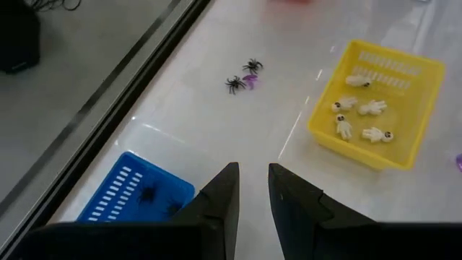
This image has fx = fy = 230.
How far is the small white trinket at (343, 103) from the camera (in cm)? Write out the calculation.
Actual size ≈ 3.4 cm
Opposite edges: (331, 106), (356, 101)
Apparent size = √((356 − 331)² + (106 − 101)²) = 25 px
Depth = focal length × actual size ÷ apparent size = 230 × 3.4 ÷ 25 = 31.3 cm
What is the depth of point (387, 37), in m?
0.37
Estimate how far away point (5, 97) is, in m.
1.75
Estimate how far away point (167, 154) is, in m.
0.35
